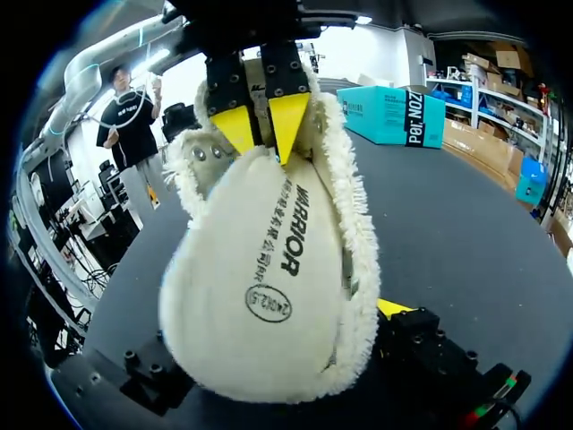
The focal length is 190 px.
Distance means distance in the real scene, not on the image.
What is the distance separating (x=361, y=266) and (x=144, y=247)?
247 mm

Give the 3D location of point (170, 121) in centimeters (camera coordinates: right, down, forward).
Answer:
(-131.9, -110.4, 137.1)

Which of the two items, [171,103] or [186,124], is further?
[171,103]

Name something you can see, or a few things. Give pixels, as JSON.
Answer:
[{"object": "insole", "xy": [260, 270]}]

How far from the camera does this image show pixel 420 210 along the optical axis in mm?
179

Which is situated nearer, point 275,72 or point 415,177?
point 275,72

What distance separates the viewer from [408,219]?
0.562ft

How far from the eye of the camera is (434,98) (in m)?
0.291

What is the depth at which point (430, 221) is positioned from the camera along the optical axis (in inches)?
6.47

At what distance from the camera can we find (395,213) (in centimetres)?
18.0

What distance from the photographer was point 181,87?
6.635 ft

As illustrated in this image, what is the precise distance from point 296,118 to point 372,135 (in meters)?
0.401

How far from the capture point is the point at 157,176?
1139mm

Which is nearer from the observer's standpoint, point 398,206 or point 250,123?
point 250,123

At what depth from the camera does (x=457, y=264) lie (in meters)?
0.117

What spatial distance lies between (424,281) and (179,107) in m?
2.304

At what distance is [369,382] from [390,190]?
0.214 meters

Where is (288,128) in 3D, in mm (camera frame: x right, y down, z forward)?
(-5, -48, 82)
